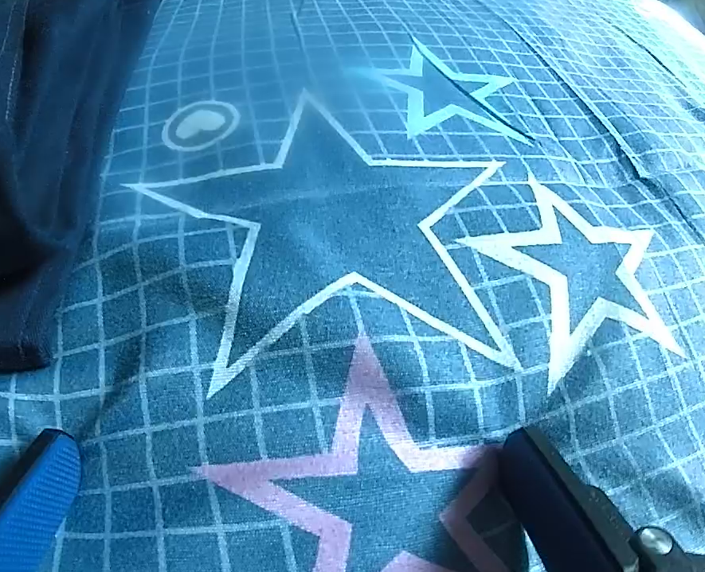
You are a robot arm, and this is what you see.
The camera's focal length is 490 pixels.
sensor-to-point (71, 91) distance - 5.7 inches
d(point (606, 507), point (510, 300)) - 2.6 inches
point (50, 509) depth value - 3.2 inches
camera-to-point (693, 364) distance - 5.1 inches
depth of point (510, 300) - 5.2 inches
